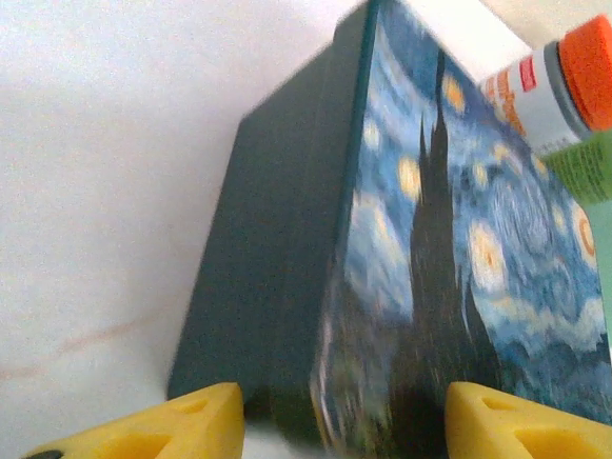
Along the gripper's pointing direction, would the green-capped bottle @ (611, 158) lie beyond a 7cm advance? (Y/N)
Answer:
Y
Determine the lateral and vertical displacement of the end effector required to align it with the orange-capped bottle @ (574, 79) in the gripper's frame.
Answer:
10.4cm to the right and 5.9cm up, then it's aligned.
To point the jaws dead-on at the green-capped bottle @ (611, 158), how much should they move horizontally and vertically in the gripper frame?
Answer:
Go 16.0cm to the right and 1.2cm up.
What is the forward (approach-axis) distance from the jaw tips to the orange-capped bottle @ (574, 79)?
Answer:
Around 13.5cm to go.
